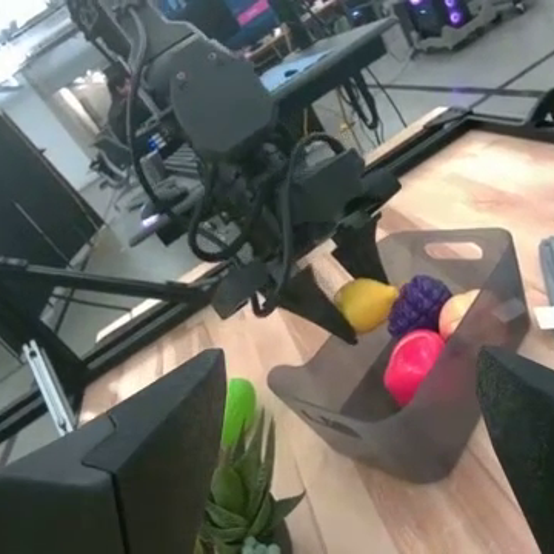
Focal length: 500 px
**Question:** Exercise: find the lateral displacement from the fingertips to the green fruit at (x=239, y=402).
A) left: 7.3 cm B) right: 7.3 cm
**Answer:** A

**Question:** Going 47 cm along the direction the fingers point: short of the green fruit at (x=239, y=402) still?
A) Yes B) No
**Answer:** B

